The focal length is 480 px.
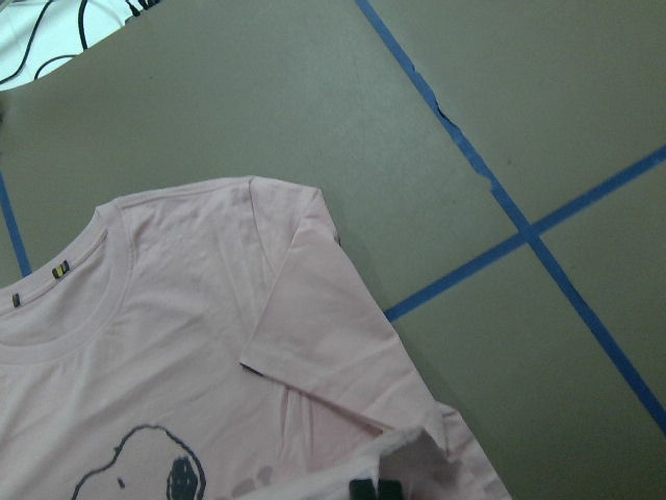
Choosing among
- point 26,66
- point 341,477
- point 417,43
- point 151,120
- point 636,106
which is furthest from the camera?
point 26,66

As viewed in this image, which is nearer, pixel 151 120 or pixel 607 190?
pixel 607 190

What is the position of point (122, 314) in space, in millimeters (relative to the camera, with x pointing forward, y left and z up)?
(417, 184, -57)

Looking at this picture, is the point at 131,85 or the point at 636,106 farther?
the point at 131,85

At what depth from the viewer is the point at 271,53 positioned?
463 mm

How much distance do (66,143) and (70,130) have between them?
0.046 ft

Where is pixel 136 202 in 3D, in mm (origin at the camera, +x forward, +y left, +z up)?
(444, 182, 42)

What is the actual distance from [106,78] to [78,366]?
28.7 cm

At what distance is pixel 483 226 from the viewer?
380mm

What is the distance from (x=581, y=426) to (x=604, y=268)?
0.375ft

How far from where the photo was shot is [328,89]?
0.44m

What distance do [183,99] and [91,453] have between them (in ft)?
1.06

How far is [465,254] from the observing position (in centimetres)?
37.6

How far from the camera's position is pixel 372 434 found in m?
0.35

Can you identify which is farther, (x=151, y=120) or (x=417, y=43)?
(x=151, y=120)

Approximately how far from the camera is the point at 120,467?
380mm

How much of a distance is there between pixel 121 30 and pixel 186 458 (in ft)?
1.41

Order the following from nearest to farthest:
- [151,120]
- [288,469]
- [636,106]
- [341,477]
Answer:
[341,477], [288,469], [636,106], [151,120]

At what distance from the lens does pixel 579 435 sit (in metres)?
0.33

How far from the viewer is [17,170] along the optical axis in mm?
482

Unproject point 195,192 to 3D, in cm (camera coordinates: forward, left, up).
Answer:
(43.6, 12.6, 5.1)

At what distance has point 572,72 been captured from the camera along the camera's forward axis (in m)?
0.40

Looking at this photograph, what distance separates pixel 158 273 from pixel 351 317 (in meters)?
0.17
